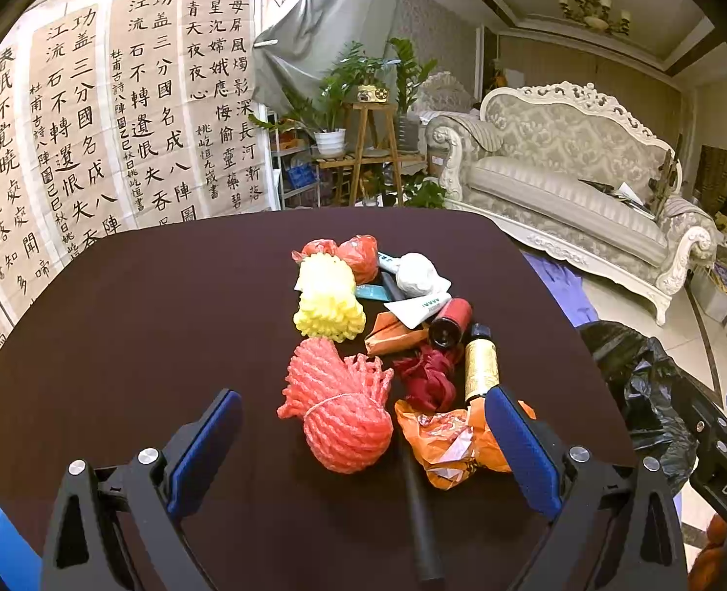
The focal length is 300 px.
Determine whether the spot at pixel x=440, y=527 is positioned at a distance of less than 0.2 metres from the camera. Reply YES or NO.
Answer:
YES
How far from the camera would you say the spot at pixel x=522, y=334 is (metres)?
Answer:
0.236 metres
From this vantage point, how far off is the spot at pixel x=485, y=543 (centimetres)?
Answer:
11.0 centimetres
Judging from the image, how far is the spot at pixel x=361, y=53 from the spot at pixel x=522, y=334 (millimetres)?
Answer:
1512 millimetres
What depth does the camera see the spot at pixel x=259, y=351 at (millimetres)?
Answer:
224 millimetres
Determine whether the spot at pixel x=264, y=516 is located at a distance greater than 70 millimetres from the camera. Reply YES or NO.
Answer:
YES
